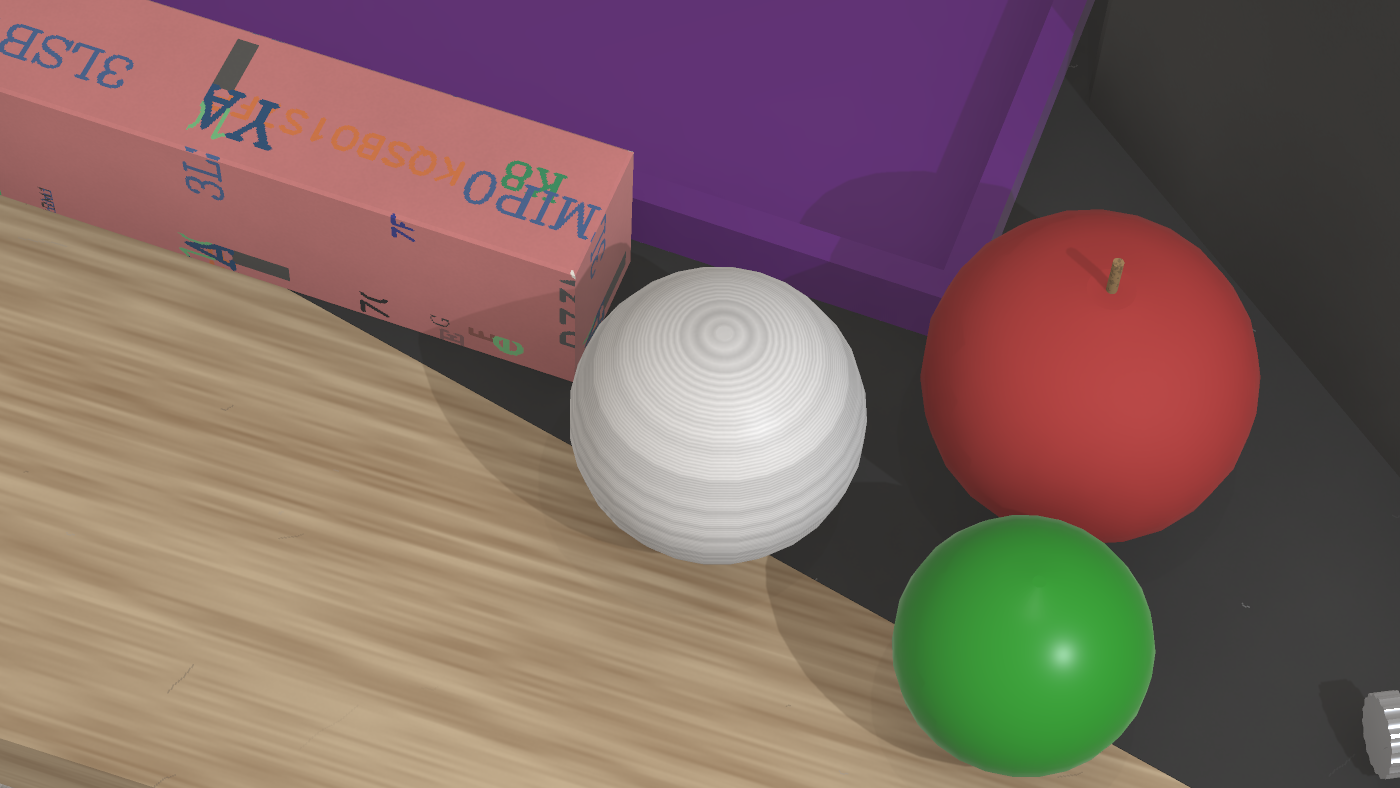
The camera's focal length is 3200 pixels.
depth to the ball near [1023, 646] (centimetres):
66.6
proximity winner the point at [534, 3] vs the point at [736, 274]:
point at [736, 274]
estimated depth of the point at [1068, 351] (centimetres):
68.9
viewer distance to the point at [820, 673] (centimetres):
72.1
